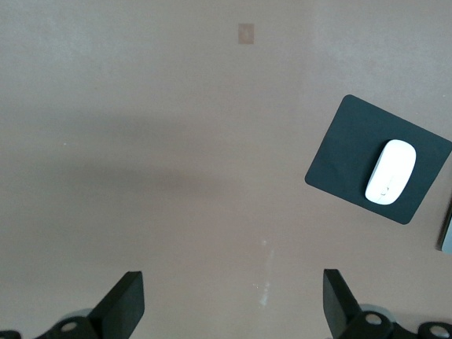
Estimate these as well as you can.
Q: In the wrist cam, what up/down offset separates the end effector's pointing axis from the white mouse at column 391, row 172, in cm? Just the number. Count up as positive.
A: 1.4
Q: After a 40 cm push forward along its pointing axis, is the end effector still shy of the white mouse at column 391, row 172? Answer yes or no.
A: no
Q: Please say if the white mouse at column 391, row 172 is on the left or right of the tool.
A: right
